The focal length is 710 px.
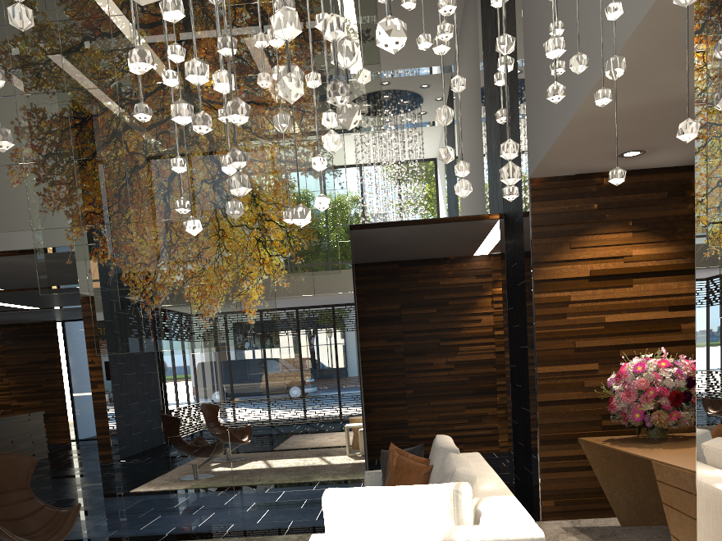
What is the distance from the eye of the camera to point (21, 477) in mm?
5363

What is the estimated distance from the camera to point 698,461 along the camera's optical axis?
2553 mm

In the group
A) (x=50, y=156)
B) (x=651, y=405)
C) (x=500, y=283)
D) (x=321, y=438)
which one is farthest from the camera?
(x=500, y=283)

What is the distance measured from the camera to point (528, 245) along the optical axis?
19.7 ft

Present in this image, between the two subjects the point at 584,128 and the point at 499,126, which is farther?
the point at 499,126

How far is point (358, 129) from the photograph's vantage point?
24.6ft

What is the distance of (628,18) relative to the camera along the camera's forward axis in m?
3.49

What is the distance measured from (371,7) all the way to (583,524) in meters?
4.65

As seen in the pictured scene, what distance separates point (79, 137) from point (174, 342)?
1.92 metres

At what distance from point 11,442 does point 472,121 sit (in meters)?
9.54

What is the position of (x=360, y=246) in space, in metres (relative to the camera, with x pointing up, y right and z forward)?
(0.27, 0.00, 8.78)

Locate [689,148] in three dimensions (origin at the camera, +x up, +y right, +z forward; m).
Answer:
(0.84, 2.35, 5.40)

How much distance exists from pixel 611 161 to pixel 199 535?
4.54 metres

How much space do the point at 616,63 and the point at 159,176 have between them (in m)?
5.48

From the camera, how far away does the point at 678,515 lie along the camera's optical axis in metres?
3.86

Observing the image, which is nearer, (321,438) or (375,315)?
(321,438)

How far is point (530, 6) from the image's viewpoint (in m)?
5.80

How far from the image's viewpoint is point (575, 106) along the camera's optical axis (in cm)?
445

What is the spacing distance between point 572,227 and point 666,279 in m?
0.87

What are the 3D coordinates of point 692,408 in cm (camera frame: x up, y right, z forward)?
(-94, 232, 483)

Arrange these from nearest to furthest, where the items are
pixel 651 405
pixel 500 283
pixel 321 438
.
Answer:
pixel 651 405, pixel 321 438, pixel 500 283

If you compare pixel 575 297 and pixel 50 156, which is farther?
pixel 50 156

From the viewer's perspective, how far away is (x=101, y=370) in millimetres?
7366
